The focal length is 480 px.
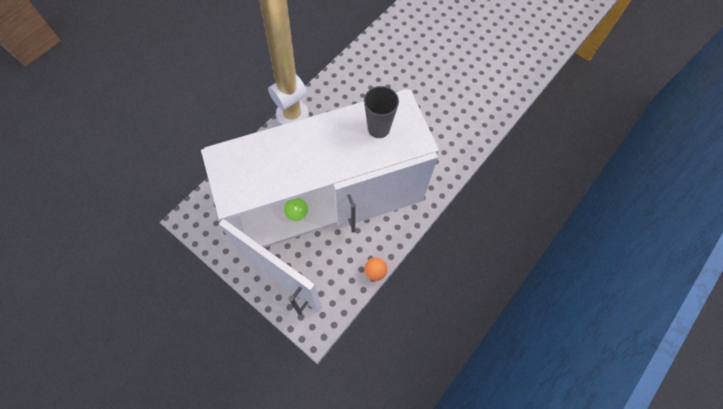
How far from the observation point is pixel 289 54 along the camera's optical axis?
1069 millimetres

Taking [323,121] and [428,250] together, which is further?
[428,250]

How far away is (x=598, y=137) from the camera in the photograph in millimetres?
2184

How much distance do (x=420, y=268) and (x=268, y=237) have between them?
88.9 centimetres

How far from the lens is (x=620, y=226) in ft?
3.66

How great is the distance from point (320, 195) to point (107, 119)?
1451 millimetres

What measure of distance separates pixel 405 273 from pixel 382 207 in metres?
0.79

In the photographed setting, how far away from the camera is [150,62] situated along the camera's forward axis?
2309 mm

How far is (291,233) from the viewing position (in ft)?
3.97

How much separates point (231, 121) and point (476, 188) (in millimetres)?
1140

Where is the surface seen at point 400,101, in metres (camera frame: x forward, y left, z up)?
(1.091, -0.088, 0.234)

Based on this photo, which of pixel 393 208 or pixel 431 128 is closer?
pixel 393 208

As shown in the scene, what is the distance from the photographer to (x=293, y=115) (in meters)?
1.30

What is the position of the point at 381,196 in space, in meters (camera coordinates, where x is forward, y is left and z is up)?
(1.129, -0.047, 0.019)

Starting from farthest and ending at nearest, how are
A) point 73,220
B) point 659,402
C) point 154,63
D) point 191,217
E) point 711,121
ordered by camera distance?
point 154,63
point 73,220
point 659,402
point 191,217
point 711,121

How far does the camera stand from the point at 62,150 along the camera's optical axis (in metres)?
2.12

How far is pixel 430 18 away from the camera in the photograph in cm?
150.7
